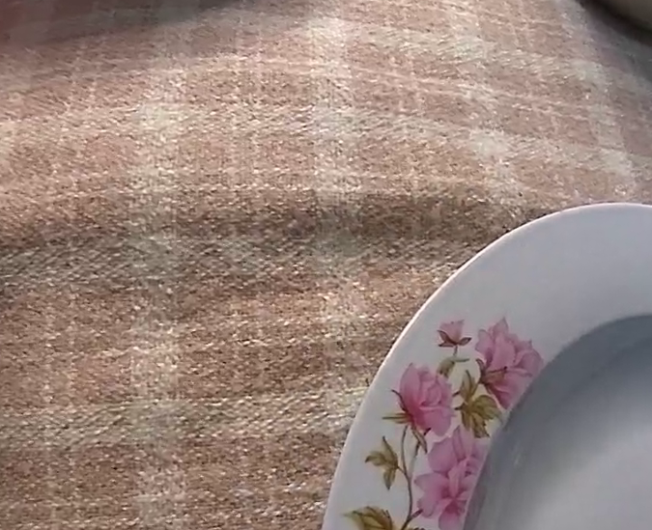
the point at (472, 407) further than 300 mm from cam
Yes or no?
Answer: no
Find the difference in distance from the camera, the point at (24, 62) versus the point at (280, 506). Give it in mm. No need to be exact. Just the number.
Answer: 28
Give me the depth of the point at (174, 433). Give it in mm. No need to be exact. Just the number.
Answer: 127
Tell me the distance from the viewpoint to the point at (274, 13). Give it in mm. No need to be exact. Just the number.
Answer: 176
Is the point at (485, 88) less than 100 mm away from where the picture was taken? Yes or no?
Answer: no
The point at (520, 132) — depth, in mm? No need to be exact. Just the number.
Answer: 176
